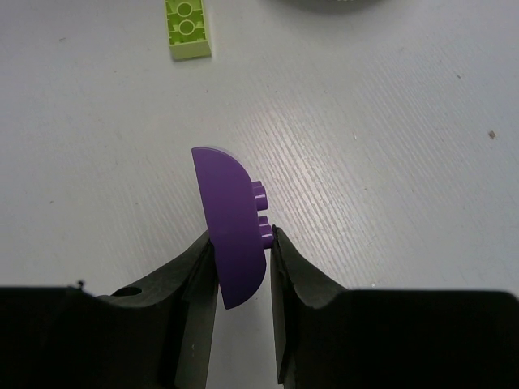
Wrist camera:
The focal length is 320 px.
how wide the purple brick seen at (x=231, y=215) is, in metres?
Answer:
0.023 m, roughly.
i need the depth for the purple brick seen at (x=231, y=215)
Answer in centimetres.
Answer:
I'd say 11.7 cm.
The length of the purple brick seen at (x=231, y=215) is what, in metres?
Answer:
I'd guess 0.056 m.
